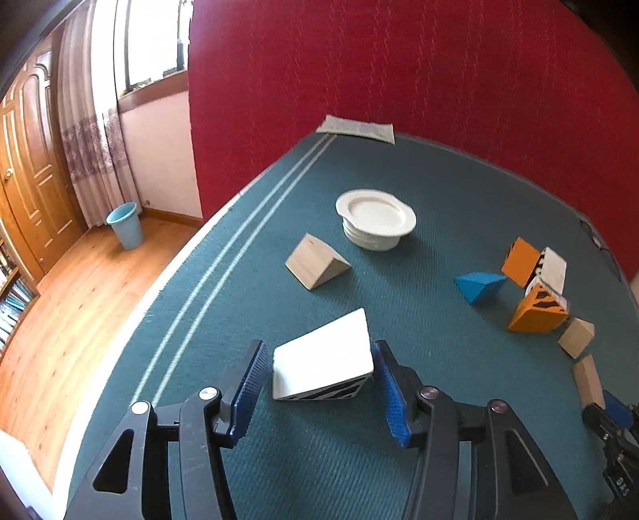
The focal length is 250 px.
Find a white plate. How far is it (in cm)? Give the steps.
Pixel: (374, 212)
Endpoints: (336, 202), (416, 223)
Size in pixels = √((416 - 336)² + (223 - 202)²) = 83 px
Actual size ≈ 6.7 cm
Distance from the camera = focal length × actual size / size in pixels = 250 × 6.7 / 83 = 20.2 cm
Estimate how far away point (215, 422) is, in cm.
6.5
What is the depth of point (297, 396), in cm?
11.0
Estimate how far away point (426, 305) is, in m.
0.159
